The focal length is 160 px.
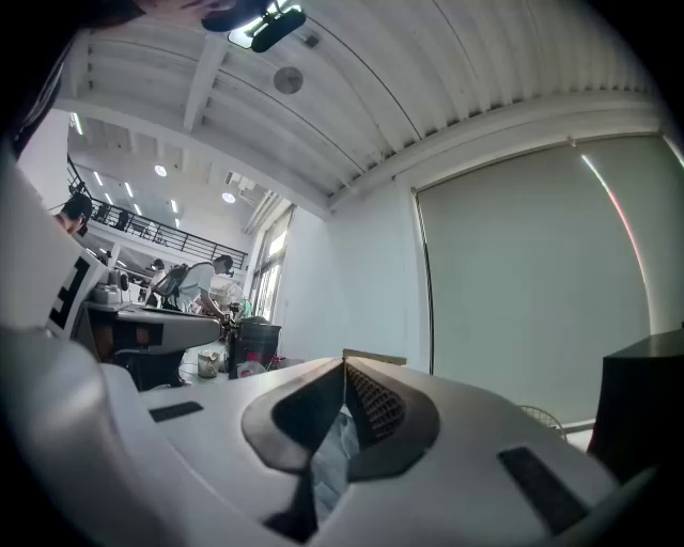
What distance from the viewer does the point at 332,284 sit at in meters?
1.802

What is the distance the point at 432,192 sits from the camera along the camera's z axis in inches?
54.88

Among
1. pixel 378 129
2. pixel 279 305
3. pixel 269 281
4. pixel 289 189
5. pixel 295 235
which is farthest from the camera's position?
pixel 269 281

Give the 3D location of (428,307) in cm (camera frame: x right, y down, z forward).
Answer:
(64.6, 24.2, 115.6)

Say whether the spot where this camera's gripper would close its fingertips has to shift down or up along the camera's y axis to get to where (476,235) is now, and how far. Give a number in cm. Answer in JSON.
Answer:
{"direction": "up", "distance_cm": 36.8}

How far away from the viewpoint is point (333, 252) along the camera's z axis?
1.967m

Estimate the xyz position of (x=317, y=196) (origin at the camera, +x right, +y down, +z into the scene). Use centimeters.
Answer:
(-36.3, -109.5, 206.4)

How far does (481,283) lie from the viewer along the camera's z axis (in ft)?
3.103

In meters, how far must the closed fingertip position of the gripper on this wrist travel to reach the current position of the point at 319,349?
1.755

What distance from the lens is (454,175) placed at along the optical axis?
1.230 meters

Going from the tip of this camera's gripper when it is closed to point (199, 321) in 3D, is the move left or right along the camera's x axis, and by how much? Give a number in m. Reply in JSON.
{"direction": "left", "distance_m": 0.140}

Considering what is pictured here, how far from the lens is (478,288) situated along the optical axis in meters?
0.956

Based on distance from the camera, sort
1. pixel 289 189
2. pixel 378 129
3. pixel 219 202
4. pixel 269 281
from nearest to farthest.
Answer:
pixel 378 129
pixel 289 189
pixel 269 281
pixel 219 202

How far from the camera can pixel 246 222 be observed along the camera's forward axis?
6447 millimetres

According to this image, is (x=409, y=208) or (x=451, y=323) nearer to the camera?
(x=451, y=323)

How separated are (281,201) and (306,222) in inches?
115.54

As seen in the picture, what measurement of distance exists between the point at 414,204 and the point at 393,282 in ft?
2.647

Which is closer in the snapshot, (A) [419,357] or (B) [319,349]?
(A) [419,357]

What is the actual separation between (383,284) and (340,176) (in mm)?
1380

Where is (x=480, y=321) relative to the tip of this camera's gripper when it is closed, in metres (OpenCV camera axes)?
(0.939, 0.257, 0.787)

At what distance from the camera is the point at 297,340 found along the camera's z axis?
6.614ft

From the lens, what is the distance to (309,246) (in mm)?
2507

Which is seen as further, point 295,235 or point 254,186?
point 254,186

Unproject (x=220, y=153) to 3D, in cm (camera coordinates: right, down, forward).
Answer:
(-133.0, -132.0, 122.8)

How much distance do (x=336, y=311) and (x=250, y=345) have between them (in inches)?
39.90

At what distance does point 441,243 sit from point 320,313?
56.97 inches

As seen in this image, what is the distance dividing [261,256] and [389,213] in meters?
5.925
